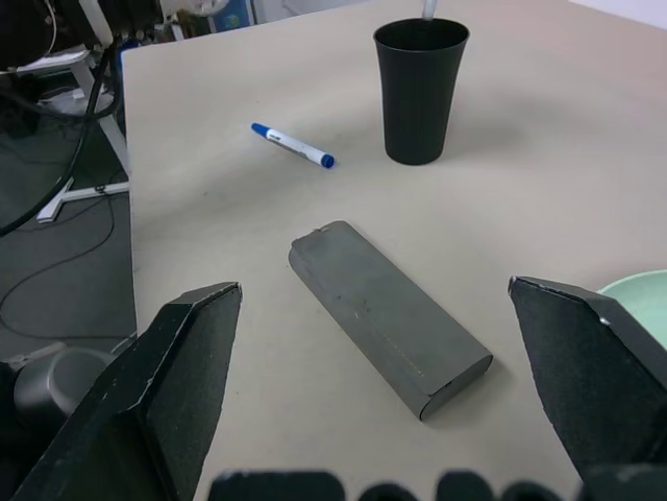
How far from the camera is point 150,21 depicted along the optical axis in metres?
0.29

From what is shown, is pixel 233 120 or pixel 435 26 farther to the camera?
pixel 233 120

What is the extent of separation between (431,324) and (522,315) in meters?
0.15

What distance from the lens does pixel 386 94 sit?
0.35 m

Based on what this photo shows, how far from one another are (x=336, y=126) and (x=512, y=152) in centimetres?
18.0

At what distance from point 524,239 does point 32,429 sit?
16.86 inches

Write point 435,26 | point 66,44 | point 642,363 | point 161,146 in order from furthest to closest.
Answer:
1. point 161,146
2. point 435,26
3. point 66,44
4. point 642,363

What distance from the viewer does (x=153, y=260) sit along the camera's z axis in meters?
0.34

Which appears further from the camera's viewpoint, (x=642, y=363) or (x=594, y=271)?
(x=594, y=271)

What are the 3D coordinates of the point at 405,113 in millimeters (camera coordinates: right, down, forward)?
(66, -118, 351)

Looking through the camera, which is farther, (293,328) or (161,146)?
(161,146)

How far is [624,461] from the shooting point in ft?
0.21

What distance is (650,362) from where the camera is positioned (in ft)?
0.20

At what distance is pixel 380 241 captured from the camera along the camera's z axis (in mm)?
318

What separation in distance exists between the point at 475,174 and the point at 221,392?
32.8 centimetres

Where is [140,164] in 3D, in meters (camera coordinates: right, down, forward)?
(-0.204, -0.094, 0.443)

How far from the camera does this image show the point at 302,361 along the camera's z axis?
25.8cm

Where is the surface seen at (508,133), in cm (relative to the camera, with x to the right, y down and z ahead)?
(17.5, -11.5, 40.0)

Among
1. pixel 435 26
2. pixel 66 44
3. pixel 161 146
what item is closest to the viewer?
pixel 66 44

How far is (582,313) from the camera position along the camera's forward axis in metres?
0.07

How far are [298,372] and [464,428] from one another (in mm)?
100

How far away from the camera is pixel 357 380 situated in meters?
0.25
